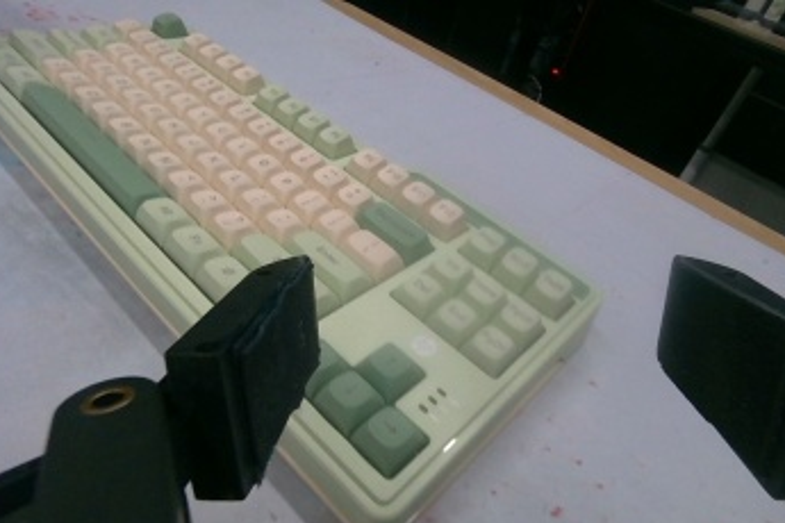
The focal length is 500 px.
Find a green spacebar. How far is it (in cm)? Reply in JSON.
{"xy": [101, 155], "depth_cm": 22.9}
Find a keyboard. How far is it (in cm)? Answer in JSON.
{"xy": [210, 178], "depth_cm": 23.9}
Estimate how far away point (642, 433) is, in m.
0.224
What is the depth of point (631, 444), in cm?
21.8
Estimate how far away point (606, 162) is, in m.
0.449
